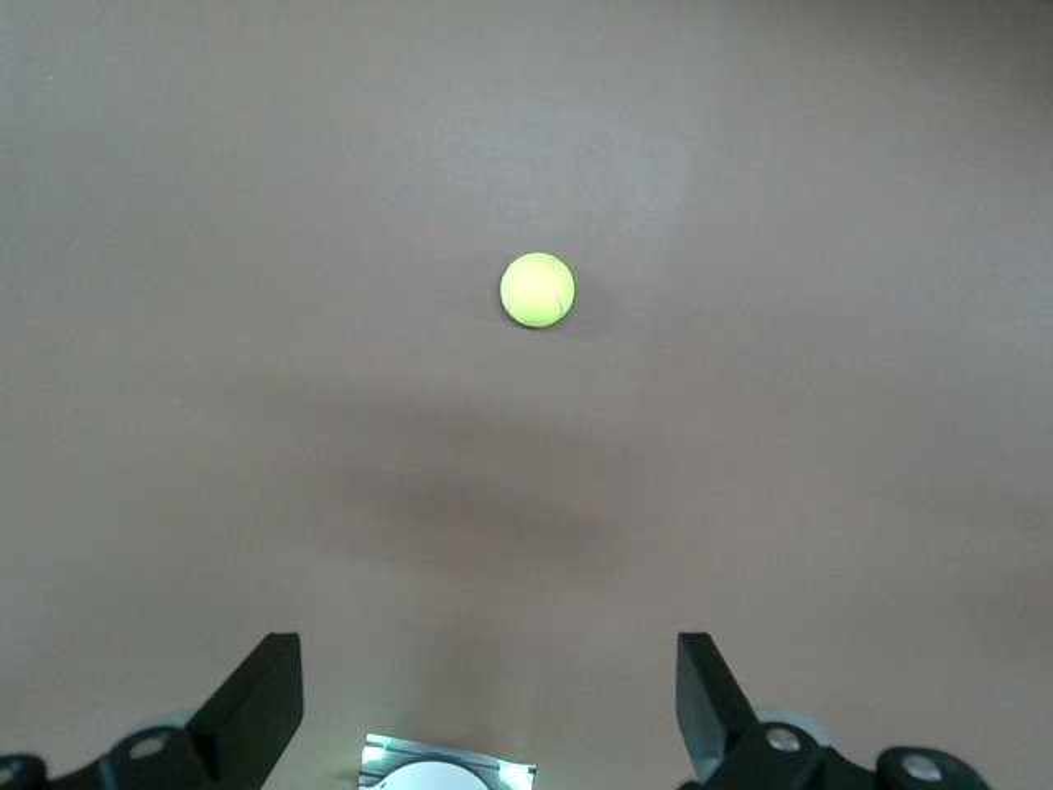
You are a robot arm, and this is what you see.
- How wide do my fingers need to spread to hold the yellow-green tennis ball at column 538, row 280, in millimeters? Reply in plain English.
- For the yellow-green tennis ball at column 538, row 280, the width is 64 millimeters.
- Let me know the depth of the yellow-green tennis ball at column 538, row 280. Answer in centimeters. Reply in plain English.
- Measured from the camera, the yellow-green tennis ball at column 538, row 280 is 55.5 centimeters away.
